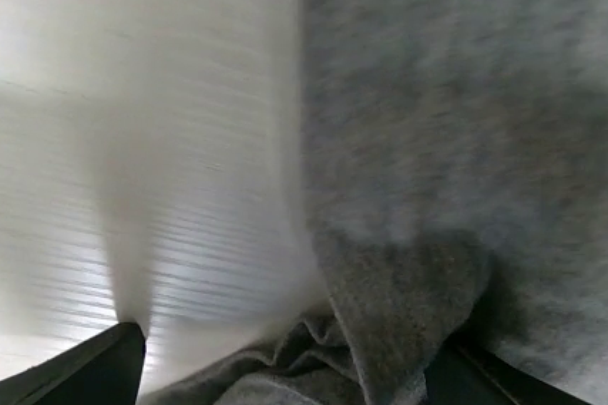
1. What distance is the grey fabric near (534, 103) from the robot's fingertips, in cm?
Around 8.4 centimetres
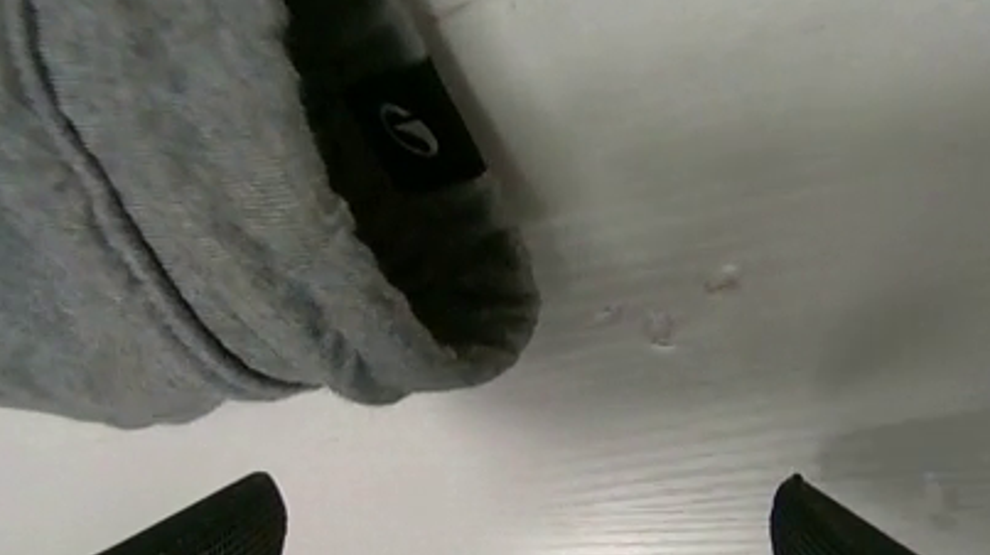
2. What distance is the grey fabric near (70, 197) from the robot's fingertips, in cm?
Around 8.0 centimetres
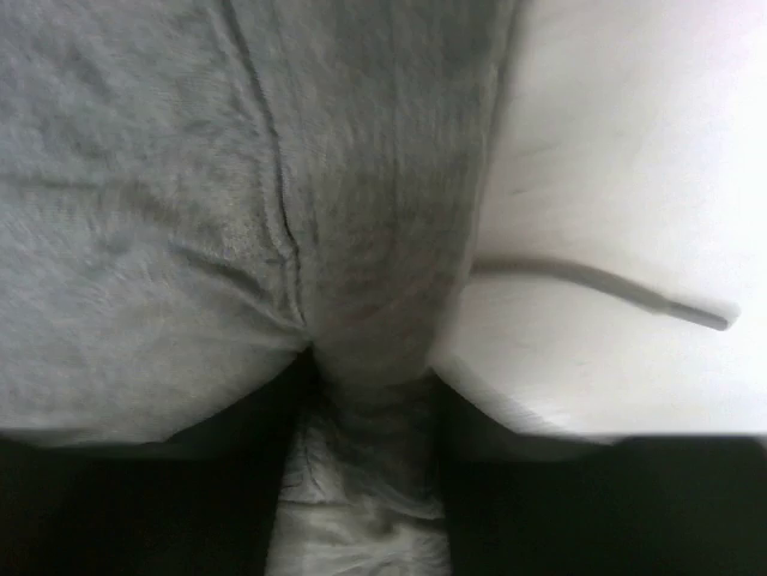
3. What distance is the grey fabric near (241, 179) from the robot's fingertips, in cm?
Around 6.5 centimetres
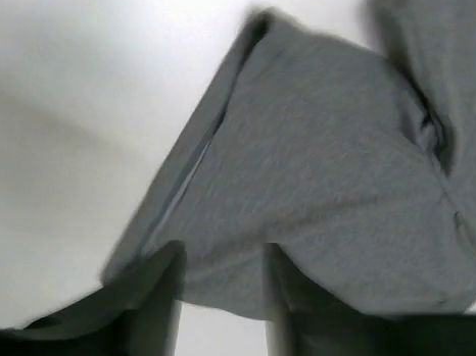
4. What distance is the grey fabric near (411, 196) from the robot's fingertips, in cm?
Around 30.6 centimetres
